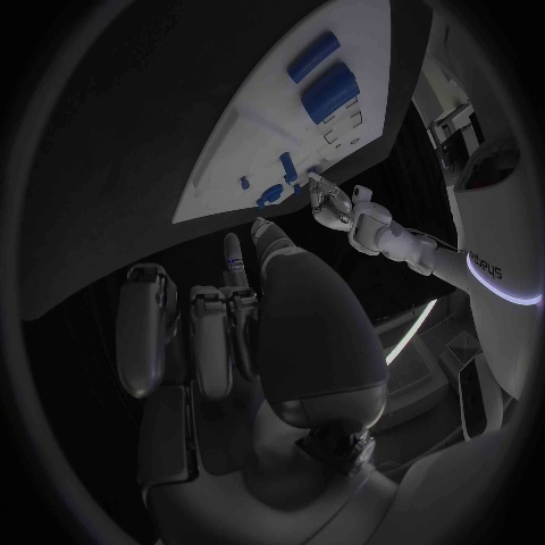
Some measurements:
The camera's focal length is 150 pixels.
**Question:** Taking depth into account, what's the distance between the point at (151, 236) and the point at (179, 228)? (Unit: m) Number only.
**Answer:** 0.070

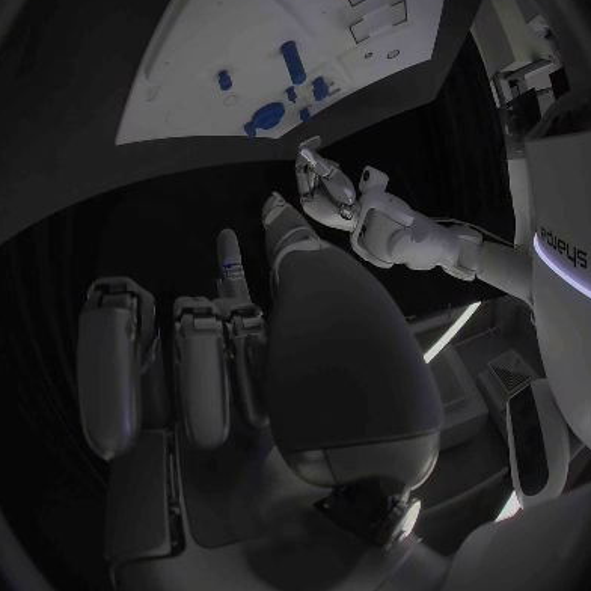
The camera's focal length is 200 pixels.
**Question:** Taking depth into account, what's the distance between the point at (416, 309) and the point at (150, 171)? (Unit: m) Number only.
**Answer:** 1.533

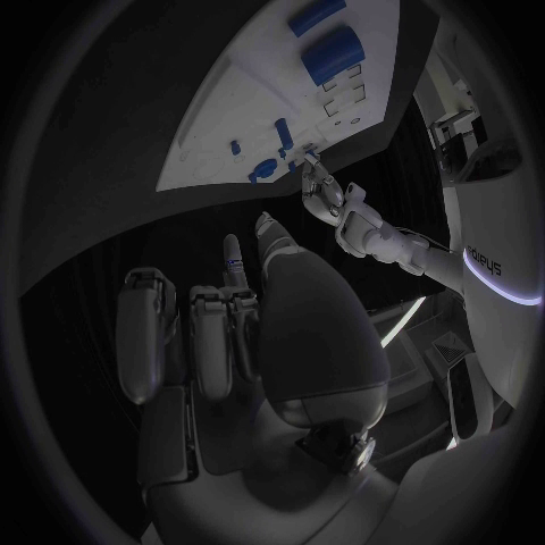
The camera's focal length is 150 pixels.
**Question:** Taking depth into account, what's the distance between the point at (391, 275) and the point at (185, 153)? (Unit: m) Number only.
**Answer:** 1.485

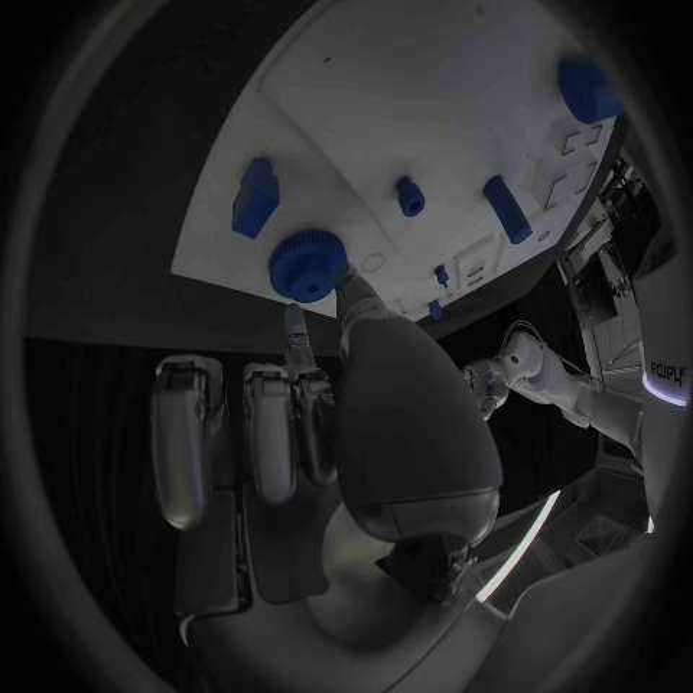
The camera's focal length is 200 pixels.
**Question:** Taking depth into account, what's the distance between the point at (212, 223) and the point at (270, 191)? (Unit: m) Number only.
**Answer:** 0.053

